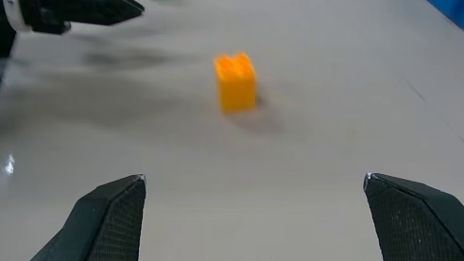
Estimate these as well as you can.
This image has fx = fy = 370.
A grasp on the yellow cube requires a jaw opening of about thirty millimetres.
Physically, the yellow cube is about forty-seven millimetres in length.
